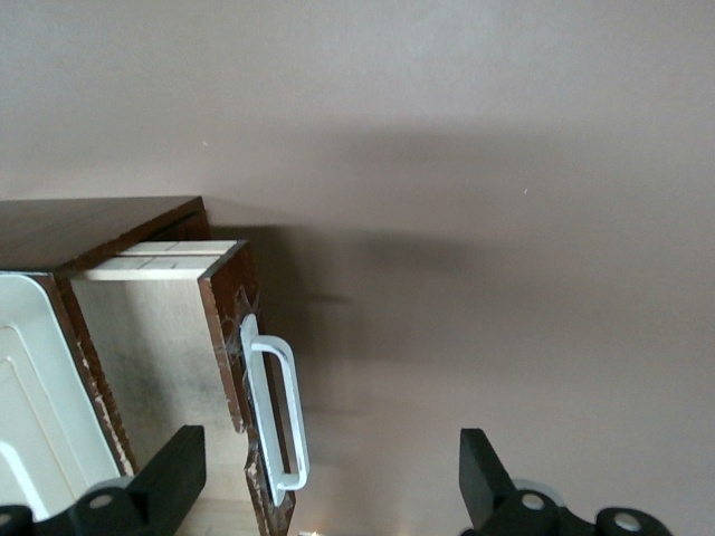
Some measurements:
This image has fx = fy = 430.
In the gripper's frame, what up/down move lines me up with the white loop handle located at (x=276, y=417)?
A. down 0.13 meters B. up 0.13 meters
A
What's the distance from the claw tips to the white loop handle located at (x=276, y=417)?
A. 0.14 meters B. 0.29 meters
B
